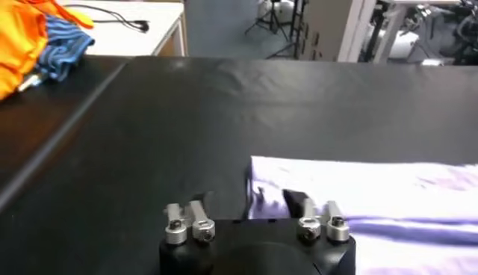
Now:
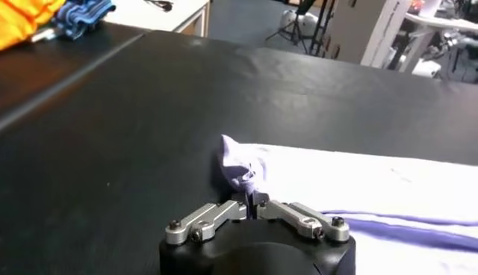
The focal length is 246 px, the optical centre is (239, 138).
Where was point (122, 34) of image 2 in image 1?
[105, 66]
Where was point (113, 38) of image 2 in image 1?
[98, 72]
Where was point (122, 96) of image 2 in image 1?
[118, 136]
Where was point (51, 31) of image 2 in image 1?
[36, 76]
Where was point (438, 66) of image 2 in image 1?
[416, 36]
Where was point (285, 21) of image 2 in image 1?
[262, 10]
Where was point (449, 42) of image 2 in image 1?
[424, 13]
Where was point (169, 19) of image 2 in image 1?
[147, 41]
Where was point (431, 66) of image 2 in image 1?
[409, 37]
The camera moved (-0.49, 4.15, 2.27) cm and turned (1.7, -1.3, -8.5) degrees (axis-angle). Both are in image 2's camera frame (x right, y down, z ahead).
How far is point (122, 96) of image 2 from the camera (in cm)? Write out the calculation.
In image 1: (118, 136)
Lens distortion: small
With the camera's turn undone = (118, 136) rotated by (-1.7, 1.3, 8.5) degrees = (126, 126)
Parallax in y = 126 - 96 = 30 px
Pixels from centre = 126 - 138 = -12 px
Depth = (focal length * move down - pixels from centre * move ahead) / parallax = (246 * 4.15 - (-12) * 2.27) / 30 = (1020.9 - (-27.24)) / 30 = 1048.14 / 30 = 34.9 cm
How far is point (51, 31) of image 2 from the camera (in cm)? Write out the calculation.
In image 1: (36, 76)
Lens distortion: small
With the camera's turn undone = (36, 76) rotated by (-1.7, 1.3, 8.5) degrees = (57, 57)
Parallax in y = 57 - 31 = 26 px
Pixels from centre = 57 - 138 = -81 px
Depth = (focal length * move down - pixels from centre * move ahead) / parallax = (246 * 4.15 - (-81) * 2.27) / 26 = (1020.9 - (-183.87)) / 26 = 1204.77 / 26 = 46.3 cm
